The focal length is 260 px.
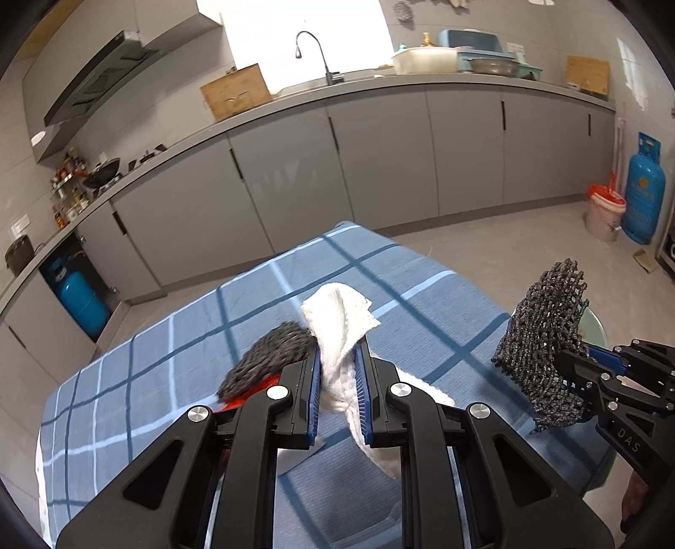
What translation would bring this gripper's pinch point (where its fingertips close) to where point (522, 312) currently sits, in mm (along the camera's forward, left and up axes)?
(19, -133, 10)

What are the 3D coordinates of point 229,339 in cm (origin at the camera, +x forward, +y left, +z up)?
(32.5, 14.2, -8.4)

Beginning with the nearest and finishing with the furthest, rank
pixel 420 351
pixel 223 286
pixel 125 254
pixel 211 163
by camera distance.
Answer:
pixel 420 351 < pixel 223 286 < pixel 211 163 < pixel 125 254

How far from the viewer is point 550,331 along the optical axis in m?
0.136

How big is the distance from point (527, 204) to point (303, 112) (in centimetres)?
130.6

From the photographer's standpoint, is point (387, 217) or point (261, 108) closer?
point (261, 108)

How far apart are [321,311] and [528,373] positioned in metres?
0.147

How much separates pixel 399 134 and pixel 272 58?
0.963 m

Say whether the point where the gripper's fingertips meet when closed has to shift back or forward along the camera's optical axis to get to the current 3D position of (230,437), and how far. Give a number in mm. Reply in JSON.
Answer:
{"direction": "back", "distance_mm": 69}

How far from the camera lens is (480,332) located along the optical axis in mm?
245

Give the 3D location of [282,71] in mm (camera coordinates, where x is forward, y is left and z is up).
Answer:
(1173, 309, 1228)

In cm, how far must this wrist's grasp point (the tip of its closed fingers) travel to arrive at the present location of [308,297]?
23.3

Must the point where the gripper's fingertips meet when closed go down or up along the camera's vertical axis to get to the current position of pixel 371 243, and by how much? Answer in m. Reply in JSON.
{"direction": "up", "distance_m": 0.092}

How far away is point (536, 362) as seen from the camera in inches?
5.23

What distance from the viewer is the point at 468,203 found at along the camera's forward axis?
3.868 ft

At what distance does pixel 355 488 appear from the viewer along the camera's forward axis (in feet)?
0.535

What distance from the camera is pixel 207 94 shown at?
104.9cm

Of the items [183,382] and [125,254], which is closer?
[183,382]

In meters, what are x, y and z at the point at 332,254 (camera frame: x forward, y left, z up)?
(0.424, 0.004, 0.038)

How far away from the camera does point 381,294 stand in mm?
329

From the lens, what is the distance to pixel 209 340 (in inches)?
13.04

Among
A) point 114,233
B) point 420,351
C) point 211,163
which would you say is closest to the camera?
point 420,351

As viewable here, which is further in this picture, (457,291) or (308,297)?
(308,297)

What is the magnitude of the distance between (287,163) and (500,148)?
3.362 ft

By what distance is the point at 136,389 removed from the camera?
0.285 metres

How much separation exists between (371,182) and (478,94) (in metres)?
0.685

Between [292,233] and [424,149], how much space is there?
73.1cm
